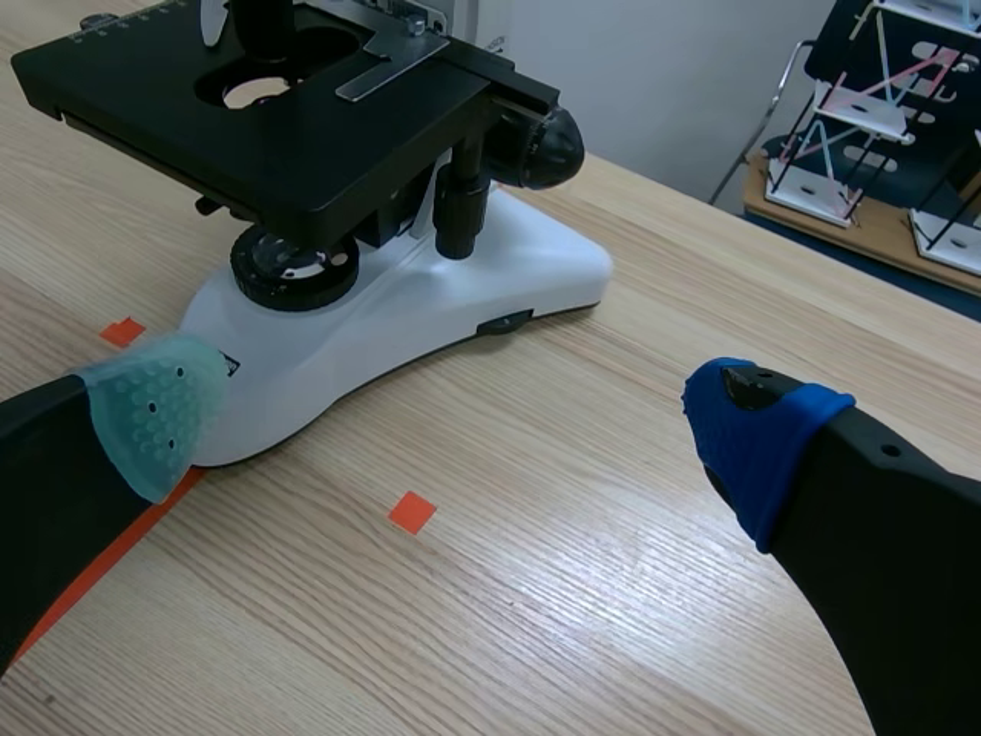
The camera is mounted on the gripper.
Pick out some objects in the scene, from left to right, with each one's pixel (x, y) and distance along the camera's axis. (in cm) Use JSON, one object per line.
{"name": "orange square sticker", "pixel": [123, 333], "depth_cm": 36.9}
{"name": "black and white microscope", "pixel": [365, 147], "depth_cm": 21.0}
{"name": "orange square sticker", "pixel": [413, 511], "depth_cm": 32.8}

